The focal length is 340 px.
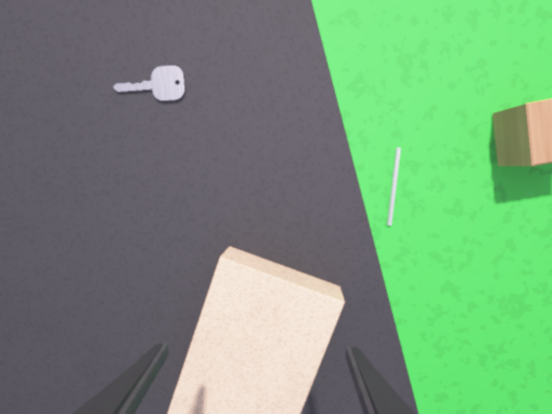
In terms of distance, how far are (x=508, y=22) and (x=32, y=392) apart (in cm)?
48.9

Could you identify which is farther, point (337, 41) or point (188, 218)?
point (188, 218)

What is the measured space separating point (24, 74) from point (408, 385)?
0.40 meters

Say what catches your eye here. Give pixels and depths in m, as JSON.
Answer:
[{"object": "key", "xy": [160, 84], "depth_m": 0.260}, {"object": "box", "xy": [257, 340], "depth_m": 0.246}, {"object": "cube", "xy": [524, 134], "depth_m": 0.215}]

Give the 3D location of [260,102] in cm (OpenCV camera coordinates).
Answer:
(-1.2, -8.0, 25.9)

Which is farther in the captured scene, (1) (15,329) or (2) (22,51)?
(1) (15,329)

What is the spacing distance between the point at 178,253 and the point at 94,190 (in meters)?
0.09

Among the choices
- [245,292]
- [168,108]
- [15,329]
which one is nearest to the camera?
[245,292]

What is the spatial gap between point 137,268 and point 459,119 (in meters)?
0.28

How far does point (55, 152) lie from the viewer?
0.28 meters

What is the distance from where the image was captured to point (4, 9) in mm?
266

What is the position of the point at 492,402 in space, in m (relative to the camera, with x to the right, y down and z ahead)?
(0.174, 0.157, 0.272)

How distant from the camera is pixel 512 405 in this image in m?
0.27

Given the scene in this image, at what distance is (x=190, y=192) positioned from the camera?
271 millimetres

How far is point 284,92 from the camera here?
0.26m

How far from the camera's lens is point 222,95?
0.855 feet

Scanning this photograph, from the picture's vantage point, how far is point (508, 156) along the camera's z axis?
23.6 centimetres

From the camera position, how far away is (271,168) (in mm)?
264
